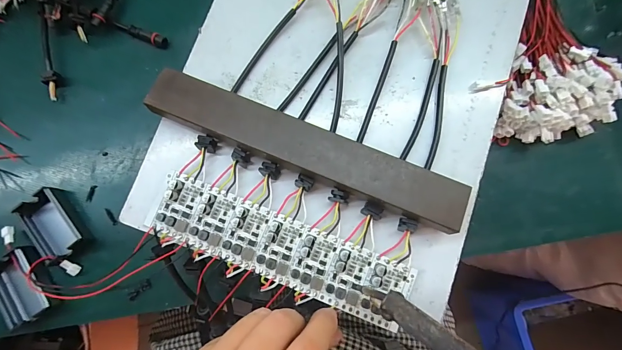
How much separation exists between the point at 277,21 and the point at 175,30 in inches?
3.95

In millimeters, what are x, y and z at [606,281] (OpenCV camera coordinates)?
(538, 194, 579)

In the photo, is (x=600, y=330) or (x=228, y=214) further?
(x=600, y=330)

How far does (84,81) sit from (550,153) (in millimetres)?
383

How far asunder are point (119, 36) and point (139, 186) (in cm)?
14.2

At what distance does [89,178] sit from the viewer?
254mm

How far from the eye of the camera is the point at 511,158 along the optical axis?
9.84 inches

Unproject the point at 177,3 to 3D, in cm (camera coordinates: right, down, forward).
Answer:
(-11.6, -14.9, 27.6)

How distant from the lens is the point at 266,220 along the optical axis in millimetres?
209

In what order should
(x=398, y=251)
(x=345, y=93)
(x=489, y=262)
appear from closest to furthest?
(x=398, y=251) → (x=345, y=93) → (x=489, y=262)

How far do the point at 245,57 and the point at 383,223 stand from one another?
152mm

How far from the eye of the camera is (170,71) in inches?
8.12

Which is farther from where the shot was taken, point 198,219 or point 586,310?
point 586,310

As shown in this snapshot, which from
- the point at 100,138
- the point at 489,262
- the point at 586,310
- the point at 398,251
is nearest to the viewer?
the point at 398,251

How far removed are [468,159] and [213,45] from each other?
0.197m

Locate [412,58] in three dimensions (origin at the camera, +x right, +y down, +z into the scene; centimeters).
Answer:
(7.3, -8.3, 22.7)

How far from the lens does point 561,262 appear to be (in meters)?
0.632

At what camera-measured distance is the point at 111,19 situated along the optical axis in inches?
10.68

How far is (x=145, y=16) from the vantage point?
27.4cm

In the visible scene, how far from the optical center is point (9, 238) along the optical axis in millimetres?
236

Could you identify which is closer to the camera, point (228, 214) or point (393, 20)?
point (228, 214)

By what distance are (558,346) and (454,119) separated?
97.1 cm

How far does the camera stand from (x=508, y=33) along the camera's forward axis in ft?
0.749
